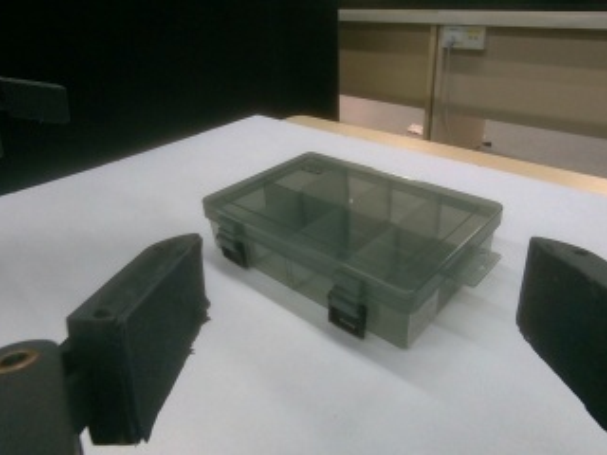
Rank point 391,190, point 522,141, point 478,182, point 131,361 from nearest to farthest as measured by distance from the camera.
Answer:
point 131,361 → point 391,190 → point 478,182 → point 522,141

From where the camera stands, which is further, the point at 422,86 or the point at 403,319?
the point at 422,86

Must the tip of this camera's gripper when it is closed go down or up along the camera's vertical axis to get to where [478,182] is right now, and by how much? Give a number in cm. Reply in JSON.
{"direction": "up", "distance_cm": 5.6}

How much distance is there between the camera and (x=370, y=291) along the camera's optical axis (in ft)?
0.78

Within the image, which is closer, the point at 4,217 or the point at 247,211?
the point at 247,211

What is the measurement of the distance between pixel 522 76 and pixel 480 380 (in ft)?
5.70

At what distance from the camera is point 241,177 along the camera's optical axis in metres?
0.49

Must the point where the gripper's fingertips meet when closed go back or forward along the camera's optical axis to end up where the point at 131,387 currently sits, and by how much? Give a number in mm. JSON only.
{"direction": "back", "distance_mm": 45}

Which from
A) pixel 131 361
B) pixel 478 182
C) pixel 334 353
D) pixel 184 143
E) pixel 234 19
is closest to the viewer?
pixel 131 361

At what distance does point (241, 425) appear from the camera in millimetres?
214

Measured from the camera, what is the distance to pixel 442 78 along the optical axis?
1853 millimetres

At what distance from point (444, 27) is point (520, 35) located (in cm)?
31.3

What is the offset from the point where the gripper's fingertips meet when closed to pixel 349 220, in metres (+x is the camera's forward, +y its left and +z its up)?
(0.209, -0.022, 0.014)

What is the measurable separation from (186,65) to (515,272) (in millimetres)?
1019

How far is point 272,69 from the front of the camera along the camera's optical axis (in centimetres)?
133.6

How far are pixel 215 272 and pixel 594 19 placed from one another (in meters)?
1.61

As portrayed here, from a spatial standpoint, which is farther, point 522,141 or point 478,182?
point 522,141

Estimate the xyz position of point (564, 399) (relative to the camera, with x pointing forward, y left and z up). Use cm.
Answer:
(20.9, -13.8, -9.1)

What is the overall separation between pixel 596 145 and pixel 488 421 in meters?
2.66

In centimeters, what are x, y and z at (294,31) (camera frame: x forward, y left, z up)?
(136.6, 2.7, 65.1)

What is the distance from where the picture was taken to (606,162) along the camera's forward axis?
2057 millimetres

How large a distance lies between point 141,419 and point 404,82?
2117 mm

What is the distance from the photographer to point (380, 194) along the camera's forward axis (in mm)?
353

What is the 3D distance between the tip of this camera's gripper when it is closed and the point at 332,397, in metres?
0.14

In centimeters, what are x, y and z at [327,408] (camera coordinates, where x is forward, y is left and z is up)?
(21.8, -1.3, -9.7)

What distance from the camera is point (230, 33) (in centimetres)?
116.9

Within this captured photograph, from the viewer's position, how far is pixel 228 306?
0.971 feet
